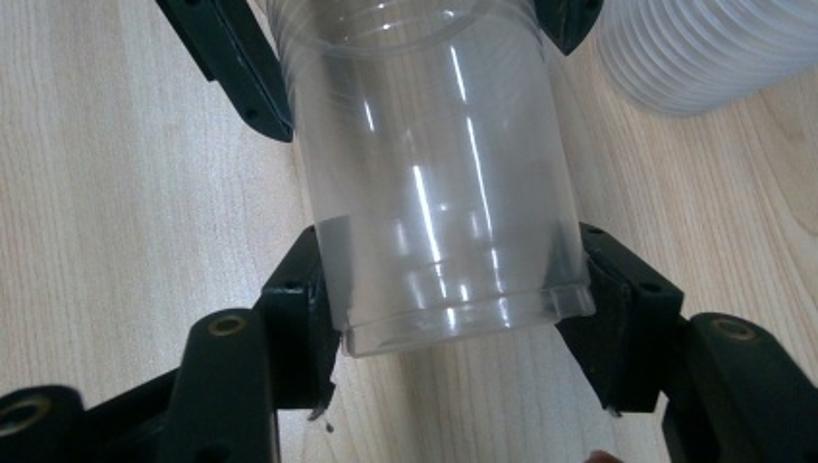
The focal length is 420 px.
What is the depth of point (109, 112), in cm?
16.0
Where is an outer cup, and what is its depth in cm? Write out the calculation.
Position in the image: (421, 101)
Edges: (310, 181), (558, 131)
Apparent size = sqrt((558 - 310)^2 + (181 - 131)^2) = 253 px
True size: about 4.9 cm
Distance from the camera = focal length * true size / apparent size = 420 * 4.9 / 253 = 8.1 cm
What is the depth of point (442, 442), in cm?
15.8
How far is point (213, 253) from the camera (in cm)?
15.8
